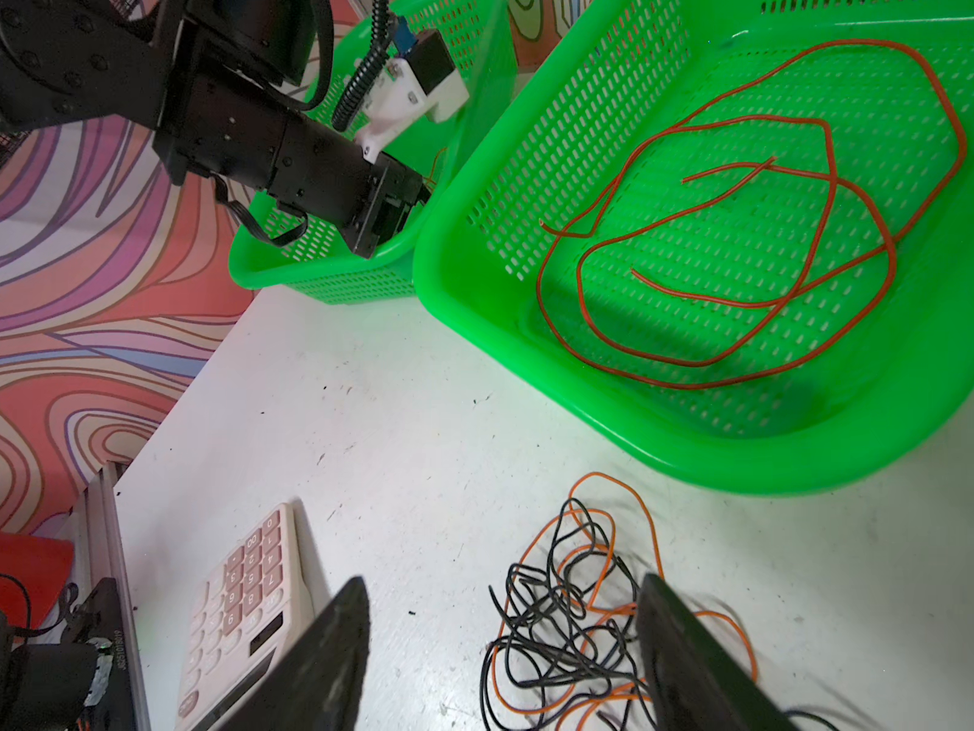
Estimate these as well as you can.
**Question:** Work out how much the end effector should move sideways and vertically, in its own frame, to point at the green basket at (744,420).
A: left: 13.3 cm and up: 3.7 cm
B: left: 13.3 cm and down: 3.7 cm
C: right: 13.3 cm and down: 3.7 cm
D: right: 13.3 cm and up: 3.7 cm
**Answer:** C

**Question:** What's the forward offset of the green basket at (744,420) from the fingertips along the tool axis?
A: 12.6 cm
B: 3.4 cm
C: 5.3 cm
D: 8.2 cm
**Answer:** A

